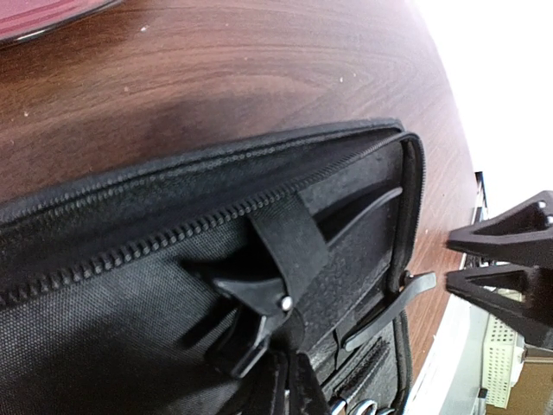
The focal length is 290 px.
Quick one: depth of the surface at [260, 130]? 0.124 metres
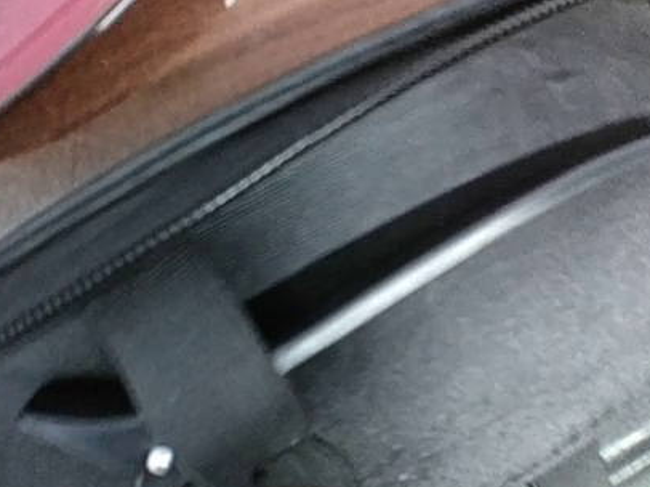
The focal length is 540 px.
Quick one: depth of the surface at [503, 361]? 0.101 metres
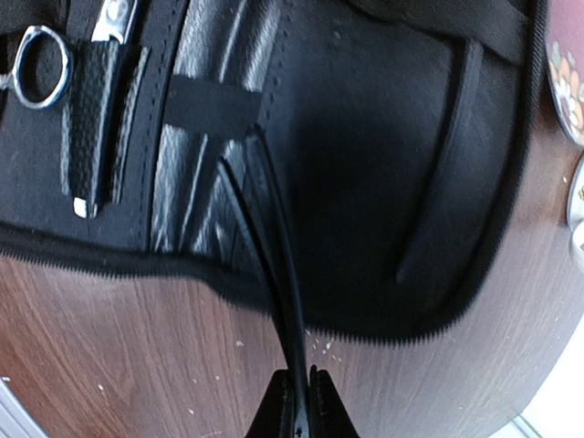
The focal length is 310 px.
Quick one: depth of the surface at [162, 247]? 0.108 metres
